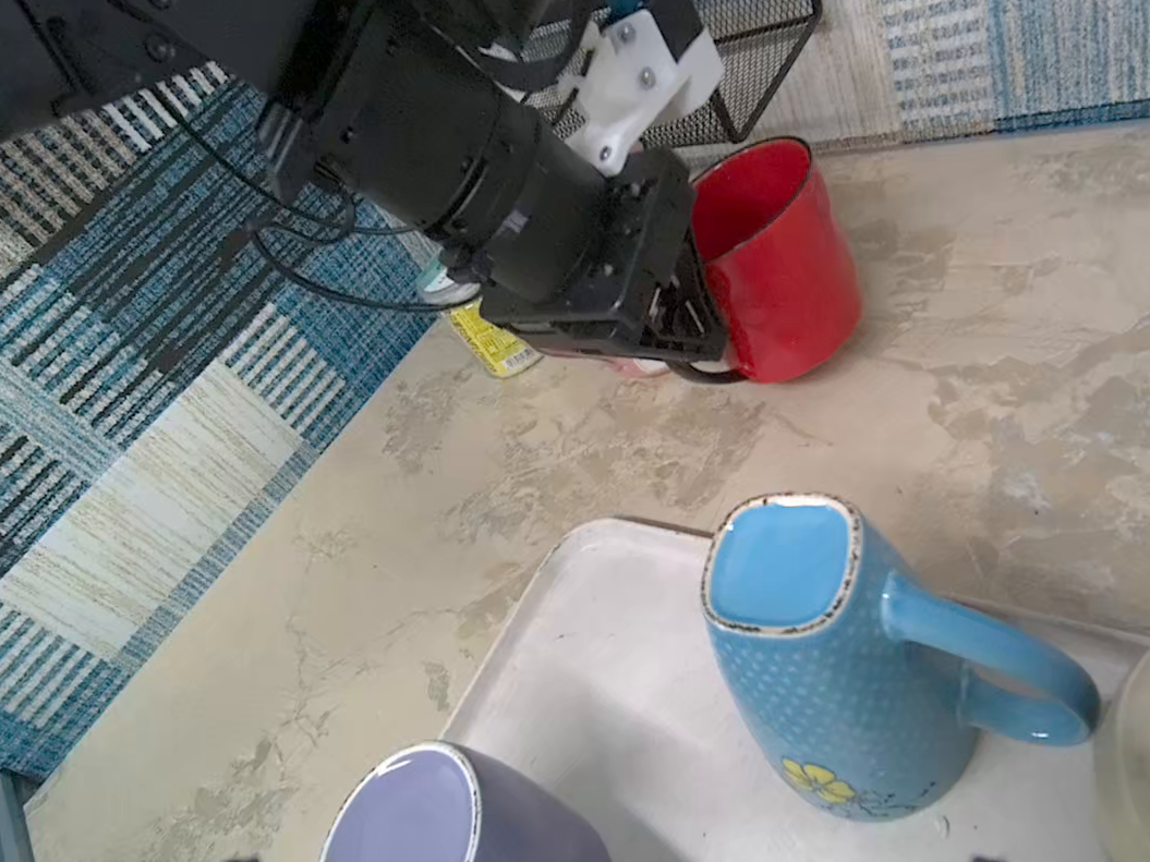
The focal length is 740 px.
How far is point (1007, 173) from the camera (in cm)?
44.2
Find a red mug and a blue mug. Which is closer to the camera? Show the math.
Red mug: pixel (773, 249), depth ≈ 34.0 cm
Blue mug: pixel (868, 671), depth ≈ 21.7 cm
Comparison: 21.7 < 34.0
Answer: blue mug
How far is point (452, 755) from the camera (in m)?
0.27
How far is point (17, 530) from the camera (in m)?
0.60
